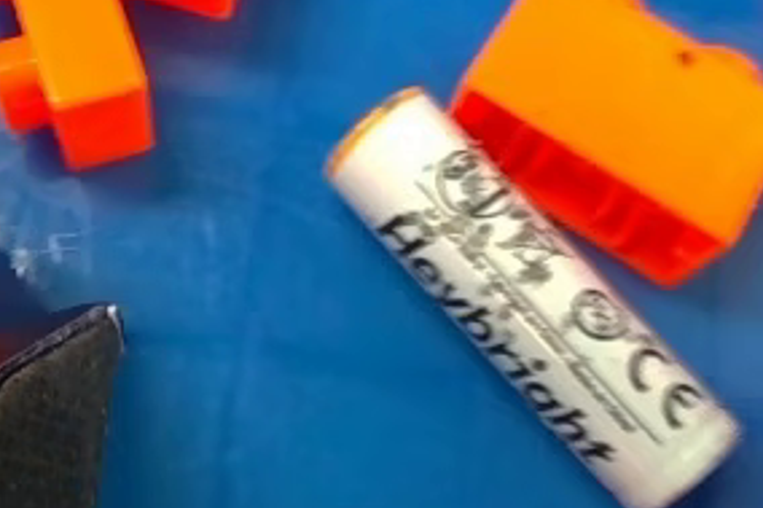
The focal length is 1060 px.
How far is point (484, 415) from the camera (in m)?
0.117
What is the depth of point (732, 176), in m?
0.112
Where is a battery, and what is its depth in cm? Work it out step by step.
Location: (603, 383)
Edges: (359, 124), (699, 483)
Span in the image = sqrt((699 - 359)^2 + (483 - 124)^2) = 494 px
True span ≈ 5.1 cm
Distance = focal length * true span / span in the image = 1060 * 5.1 / 494 = 10.9 cm
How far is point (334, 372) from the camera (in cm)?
11.7
